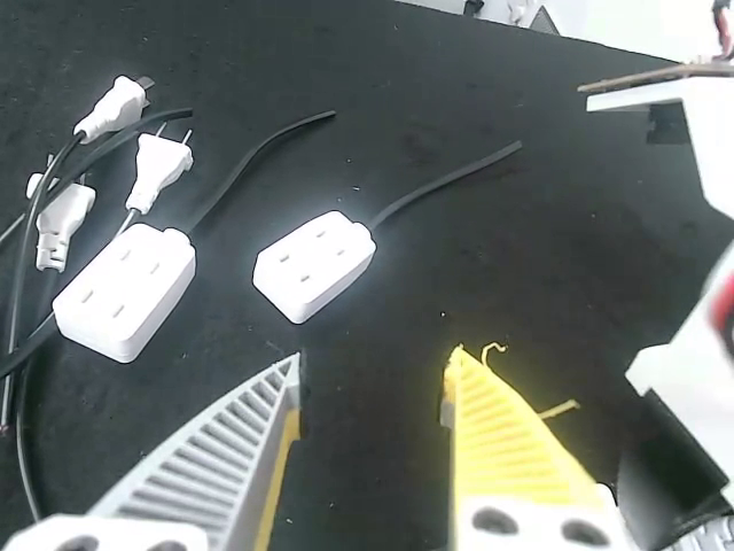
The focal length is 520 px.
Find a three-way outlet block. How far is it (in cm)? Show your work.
Location: (123, 289)
Edges: (83, 345), (170, 228)
Span in pixels = √((170 - 83)² + (345 - 228)²) = 146 px
Physical span ≈ 5.6 cm
Depth = focal length · physical span / span in pixels = 520 · 5.6 / 146 = 19.9 cm
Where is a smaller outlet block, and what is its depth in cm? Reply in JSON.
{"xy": [313, 265], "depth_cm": 21.2}
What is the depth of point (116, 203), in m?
0.227
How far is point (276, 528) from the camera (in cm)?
17.4
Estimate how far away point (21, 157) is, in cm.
23.0
